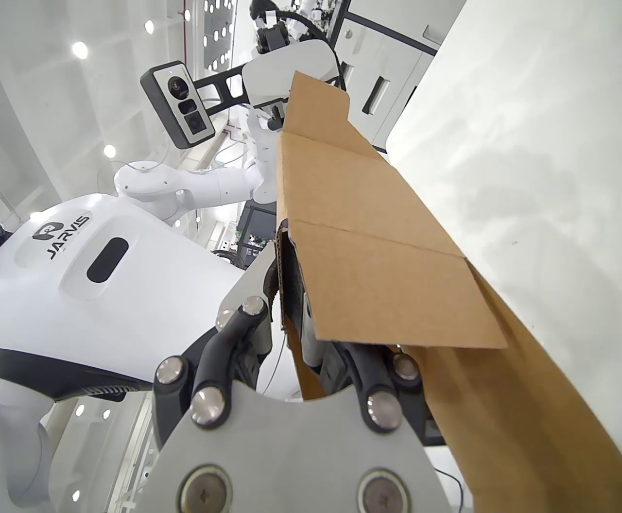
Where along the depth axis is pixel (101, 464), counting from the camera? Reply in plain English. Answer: The depth is 389.1 cm.
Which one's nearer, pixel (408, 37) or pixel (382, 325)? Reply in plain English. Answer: That's pixel (382, 325).
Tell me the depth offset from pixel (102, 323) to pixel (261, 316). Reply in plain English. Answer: Estimated -18.2 cm.
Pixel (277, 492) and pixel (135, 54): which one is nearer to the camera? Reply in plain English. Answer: Pixel (277, 492), by the look of it.
